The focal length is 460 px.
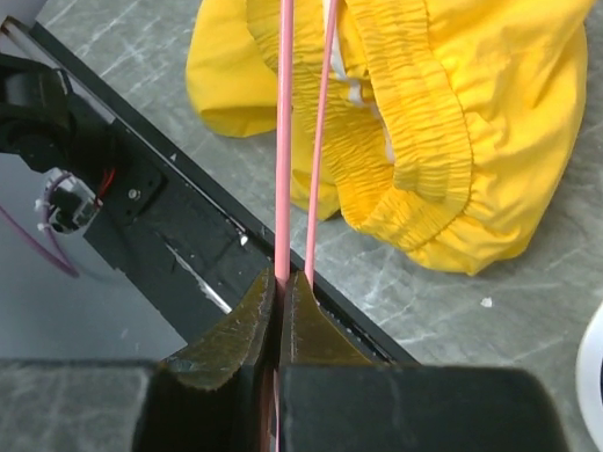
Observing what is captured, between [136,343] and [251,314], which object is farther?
[136,343]

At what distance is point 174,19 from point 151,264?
291 millimetres

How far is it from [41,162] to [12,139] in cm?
4.1

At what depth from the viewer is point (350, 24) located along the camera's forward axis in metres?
0.270

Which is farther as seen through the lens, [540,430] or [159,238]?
[159,238]

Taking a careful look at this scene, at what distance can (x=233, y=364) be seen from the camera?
0.073 metres

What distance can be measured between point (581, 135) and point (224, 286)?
1.099ft

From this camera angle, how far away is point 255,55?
1.369 feet

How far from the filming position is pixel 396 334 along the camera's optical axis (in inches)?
15.02

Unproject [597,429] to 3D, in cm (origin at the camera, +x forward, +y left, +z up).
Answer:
(25.0, -16.4, -11.3)

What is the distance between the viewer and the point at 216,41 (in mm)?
432

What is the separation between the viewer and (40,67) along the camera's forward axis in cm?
41.5

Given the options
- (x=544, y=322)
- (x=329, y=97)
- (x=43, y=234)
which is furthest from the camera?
(x=43, y=234)

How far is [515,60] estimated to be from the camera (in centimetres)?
27.6

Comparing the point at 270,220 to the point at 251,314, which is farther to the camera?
the point at 270,220

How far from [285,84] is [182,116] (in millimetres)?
395

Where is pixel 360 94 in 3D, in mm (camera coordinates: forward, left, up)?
(288, -37, 83)

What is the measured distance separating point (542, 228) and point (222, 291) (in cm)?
28.6

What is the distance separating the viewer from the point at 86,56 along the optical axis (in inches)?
22.62

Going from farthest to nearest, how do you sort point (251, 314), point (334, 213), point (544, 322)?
point (334, 213), point (544, 322), point (251, 314)

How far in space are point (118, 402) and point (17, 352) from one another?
59.5cm

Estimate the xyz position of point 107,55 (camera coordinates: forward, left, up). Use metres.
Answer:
(0.561, 0.242, 0.213)

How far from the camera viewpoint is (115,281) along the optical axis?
490mm
